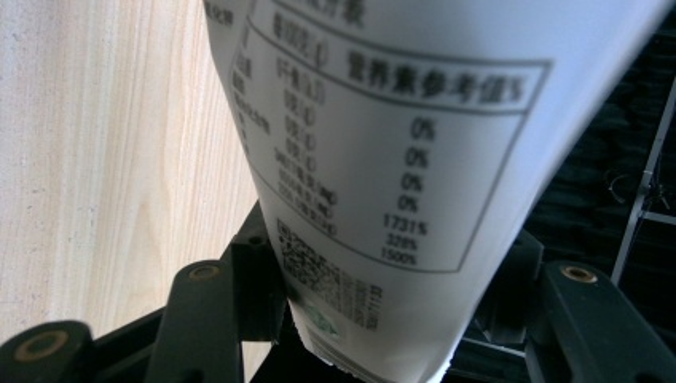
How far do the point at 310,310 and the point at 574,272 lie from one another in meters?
0.06

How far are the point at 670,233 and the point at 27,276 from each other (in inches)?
64.83

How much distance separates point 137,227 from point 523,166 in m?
0.21

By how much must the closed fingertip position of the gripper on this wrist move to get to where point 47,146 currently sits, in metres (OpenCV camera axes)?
(-0.128, -0.025, 0.028)

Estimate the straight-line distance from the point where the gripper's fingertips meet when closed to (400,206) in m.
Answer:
0.06

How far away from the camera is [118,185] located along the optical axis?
0.595 feet

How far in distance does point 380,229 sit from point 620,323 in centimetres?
4.4

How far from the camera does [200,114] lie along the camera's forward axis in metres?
0.24

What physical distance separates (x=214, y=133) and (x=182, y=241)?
84mm

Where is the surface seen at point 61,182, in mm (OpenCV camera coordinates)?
(-120, -4, 150)

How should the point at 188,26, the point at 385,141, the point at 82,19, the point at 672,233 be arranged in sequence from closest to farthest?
the point at 385,141 < the point at 82,19 < the point at 188,26 < the point at 672,233

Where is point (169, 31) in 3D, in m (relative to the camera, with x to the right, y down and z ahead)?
(-0.095, -0.091, 0.196)

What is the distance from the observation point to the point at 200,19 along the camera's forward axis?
220 millimetres

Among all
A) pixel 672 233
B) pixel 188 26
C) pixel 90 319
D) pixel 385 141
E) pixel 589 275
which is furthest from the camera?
pixel 672 233

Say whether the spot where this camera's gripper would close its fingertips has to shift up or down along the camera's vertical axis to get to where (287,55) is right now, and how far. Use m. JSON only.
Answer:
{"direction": "up", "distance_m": 0.024}

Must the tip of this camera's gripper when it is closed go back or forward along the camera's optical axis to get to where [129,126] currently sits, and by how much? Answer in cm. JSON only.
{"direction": "forward", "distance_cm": 6.9}

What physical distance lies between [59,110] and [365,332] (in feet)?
0.51

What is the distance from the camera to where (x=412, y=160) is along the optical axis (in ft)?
0.15

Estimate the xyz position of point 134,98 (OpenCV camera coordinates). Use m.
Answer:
(-0.106, -0.049, 0.180)

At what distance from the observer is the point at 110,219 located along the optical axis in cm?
18.1

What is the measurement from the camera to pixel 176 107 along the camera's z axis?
0.21 m

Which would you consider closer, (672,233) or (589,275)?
(589,275)

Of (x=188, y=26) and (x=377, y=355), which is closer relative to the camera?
(x=377, y=355)

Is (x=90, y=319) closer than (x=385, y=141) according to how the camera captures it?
No

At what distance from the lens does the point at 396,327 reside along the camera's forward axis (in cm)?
7.0

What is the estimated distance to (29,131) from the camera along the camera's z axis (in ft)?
0.44

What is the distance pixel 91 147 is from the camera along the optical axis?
0.530ft
